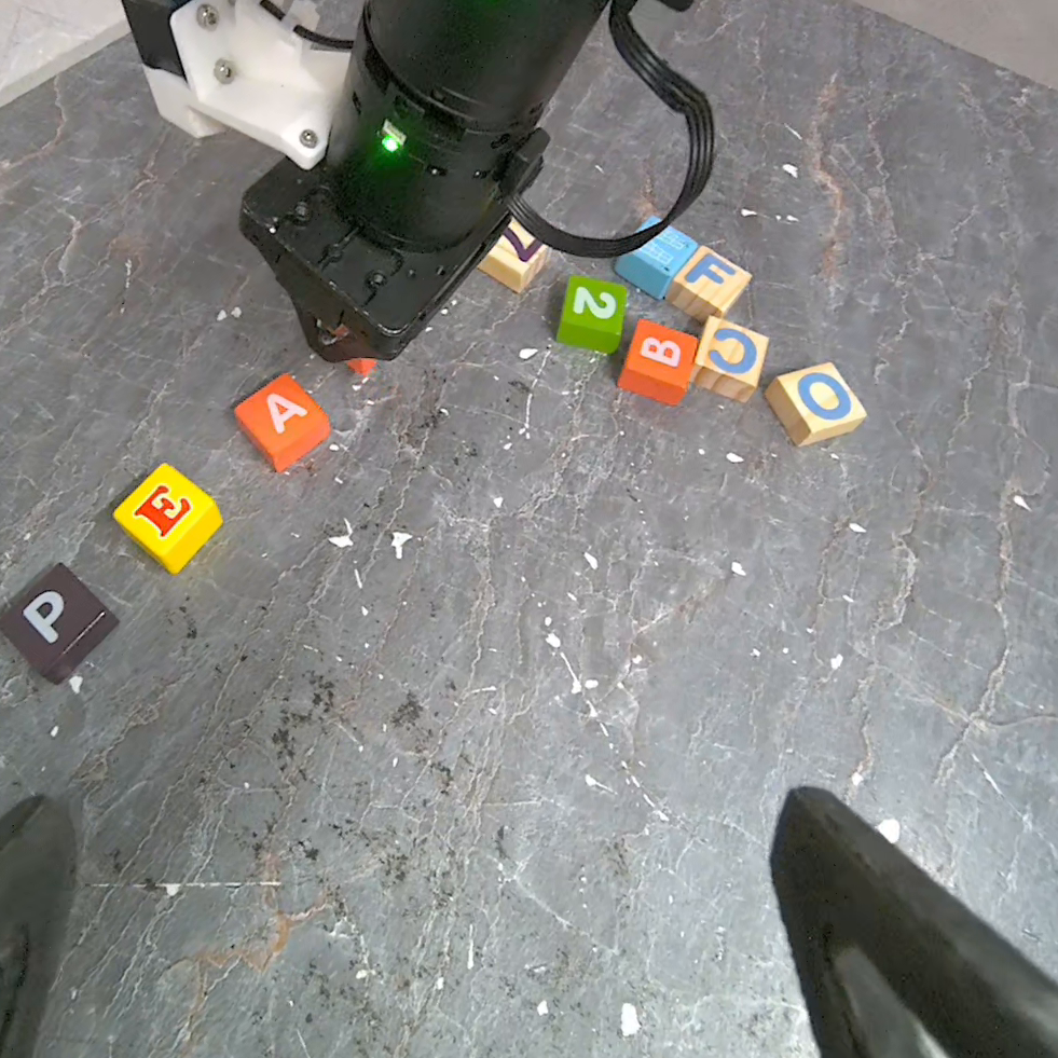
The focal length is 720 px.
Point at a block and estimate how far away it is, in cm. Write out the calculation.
Pixel: (285, 421)
Edge pixels: (258, 390), (310, 454)
Apparent size = √((310 − 258)² + (454 − 390)²) = 82 px
Physical size ≈ 3.5 cm
Depth = focal length × physical size / apparent size = 720 × 3.5 / 82 = 30.7 cm
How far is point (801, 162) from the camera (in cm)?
43.1
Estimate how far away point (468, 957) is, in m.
0.236
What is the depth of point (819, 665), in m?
0.287
